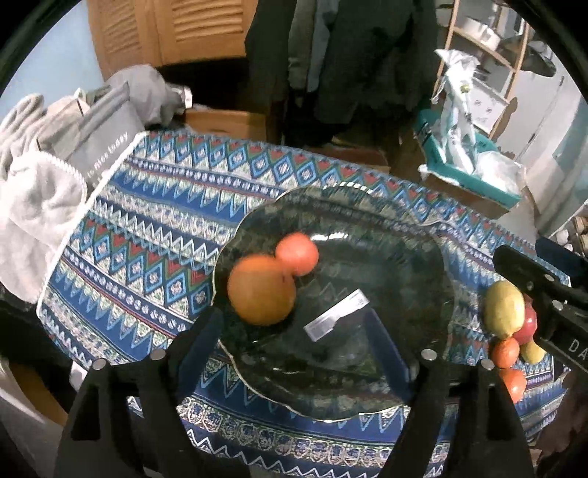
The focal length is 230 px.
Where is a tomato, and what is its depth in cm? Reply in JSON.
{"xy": [297, 254], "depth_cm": 22.5}
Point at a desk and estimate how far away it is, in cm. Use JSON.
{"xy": [146, 227], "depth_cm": 26.8}
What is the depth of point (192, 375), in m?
0.070
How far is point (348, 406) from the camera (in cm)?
15.4
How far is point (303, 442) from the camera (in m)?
0.156
